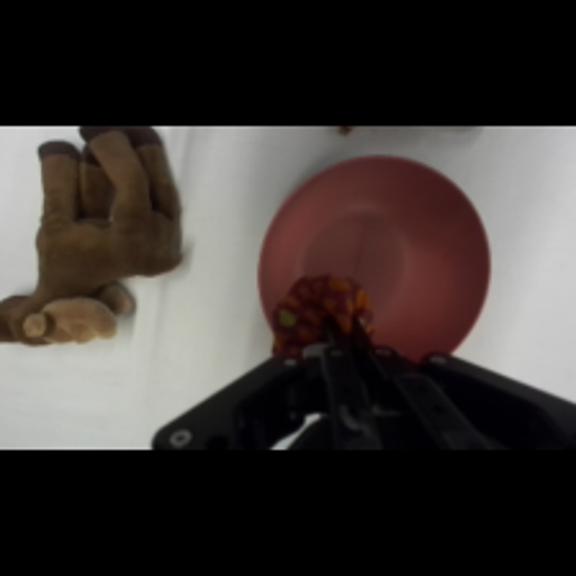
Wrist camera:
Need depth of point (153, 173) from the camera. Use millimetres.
255 mm.
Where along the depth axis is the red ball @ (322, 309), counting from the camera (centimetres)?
15.3 cm.
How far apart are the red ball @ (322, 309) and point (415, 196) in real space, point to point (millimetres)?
154 mm.
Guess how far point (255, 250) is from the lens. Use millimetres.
292 mm.
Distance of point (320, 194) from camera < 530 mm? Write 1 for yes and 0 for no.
1
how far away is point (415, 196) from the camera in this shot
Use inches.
9.8 in.
